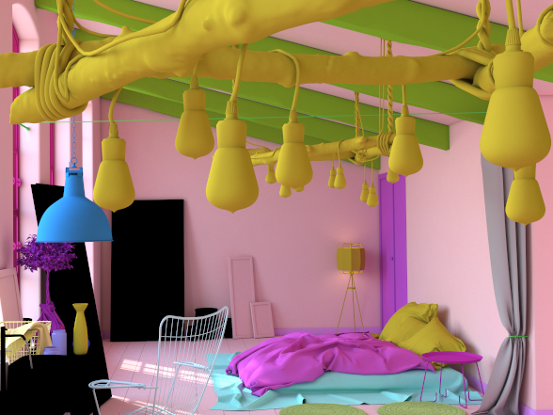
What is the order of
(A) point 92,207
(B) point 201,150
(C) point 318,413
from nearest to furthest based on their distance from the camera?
(B) point 201,150
(A) point 92,207
(C) point 318,413

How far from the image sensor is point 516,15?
5663mm

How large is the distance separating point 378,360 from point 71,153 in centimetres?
431

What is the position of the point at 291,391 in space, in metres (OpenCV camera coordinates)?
(0.15, 1.94, 8.84)

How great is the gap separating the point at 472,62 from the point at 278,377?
667 centimetres

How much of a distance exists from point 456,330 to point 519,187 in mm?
7798

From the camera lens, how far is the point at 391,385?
351 inches

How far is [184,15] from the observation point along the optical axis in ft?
5.20

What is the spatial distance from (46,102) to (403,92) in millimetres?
1063

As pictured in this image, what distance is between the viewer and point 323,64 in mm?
2299

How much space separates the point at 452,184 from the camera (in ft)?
32.4

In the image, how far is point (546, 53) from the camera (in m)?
1.85

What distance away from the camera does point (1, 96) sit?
243 inches

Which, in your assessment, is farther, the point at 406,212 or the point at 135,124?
the point at 135,124

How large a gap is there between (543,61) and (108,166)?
1024 millimetres

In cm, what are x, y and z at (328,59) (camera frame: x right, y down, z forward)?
(14, -41, 232)

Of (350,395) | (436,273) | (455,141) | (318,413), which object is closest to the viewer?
(318,413)

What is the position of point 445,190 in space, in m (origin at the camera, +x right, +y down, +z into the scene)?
(2.02, -0.20, 10.17)

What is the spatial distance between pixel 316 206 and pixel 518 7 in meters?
11.3

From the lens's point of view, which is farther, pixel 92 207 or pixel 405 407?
pixel 405 407

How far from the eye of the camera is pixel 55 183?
983 centimetres

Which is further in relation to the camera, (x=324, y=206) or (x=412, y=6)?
(x=324, y=206)

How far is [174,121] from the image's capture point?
13337 millimetres
